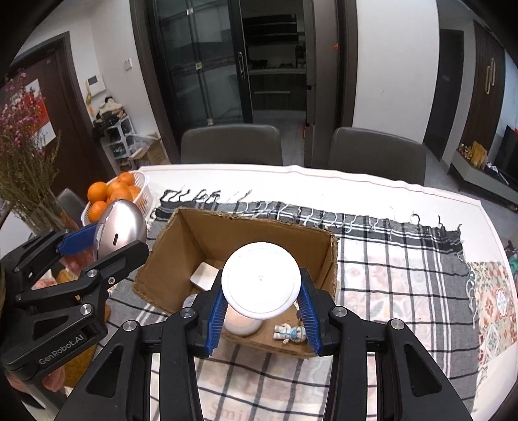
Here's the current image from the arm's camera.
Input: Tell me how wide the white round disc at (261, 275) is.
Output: ~3.8 centimeters
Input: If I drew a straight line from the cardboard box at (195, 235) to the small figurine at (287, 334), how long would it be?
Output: ~22.0 centimeters
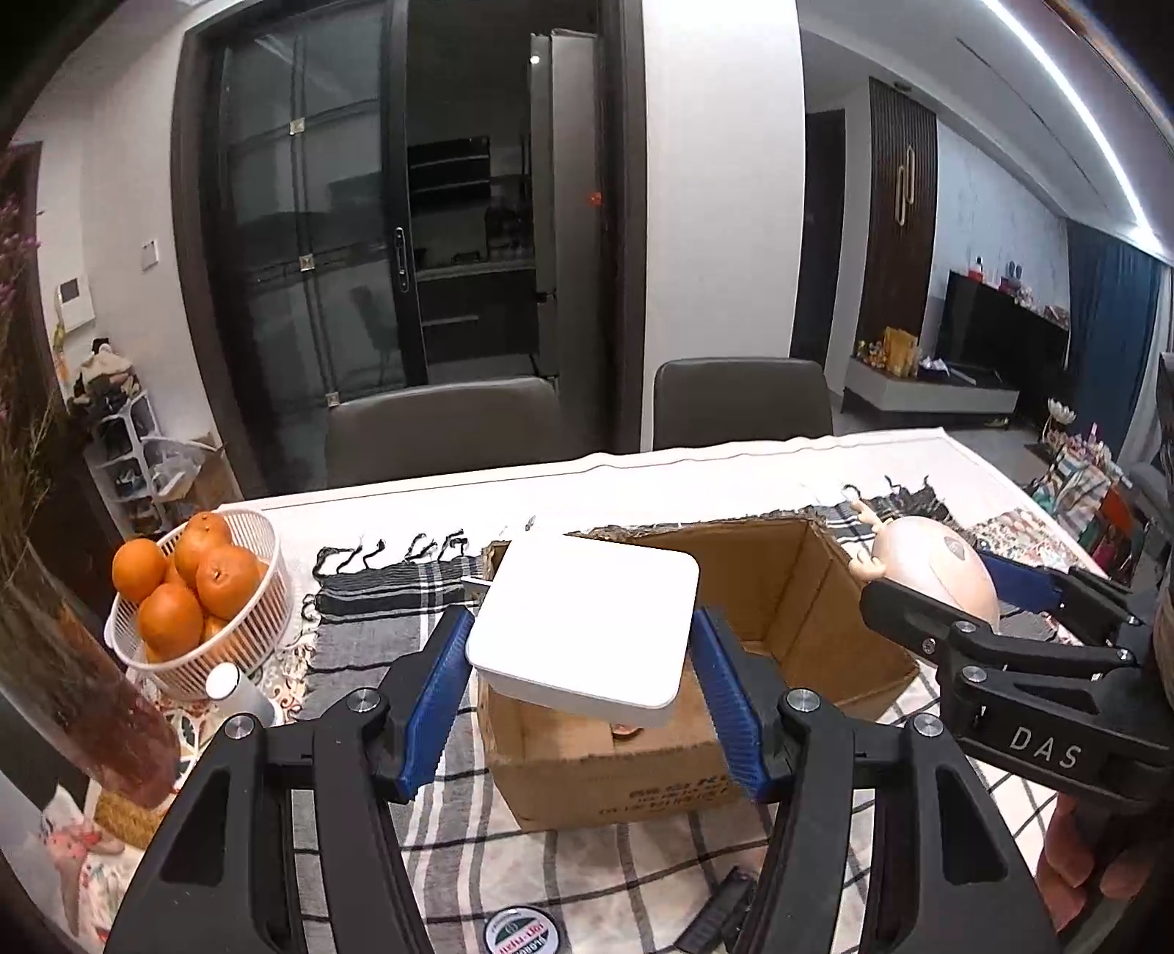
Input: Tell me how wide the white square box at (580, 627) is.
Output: ~5.1 centimeters
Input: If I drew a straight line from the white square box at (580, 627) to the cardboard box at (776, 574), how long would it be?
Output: ~26.8 centimeters
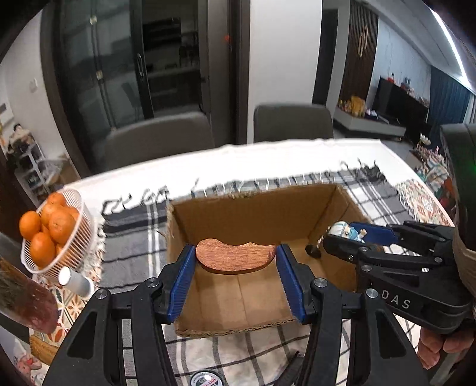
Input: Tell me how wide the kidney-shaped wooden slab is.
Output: ~2.0 centimeters
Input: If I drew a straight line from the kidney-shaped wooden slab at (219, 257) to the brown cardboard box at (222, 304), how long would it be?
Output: ~18.2 centimeters
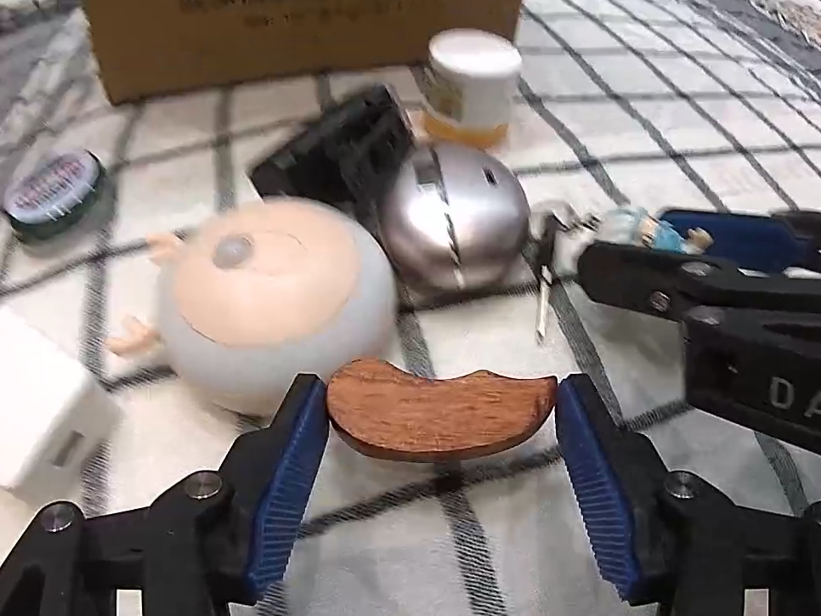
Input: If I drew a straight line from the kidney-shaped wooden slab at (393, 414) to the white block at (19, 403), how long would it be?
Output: ~10.4 centimeters
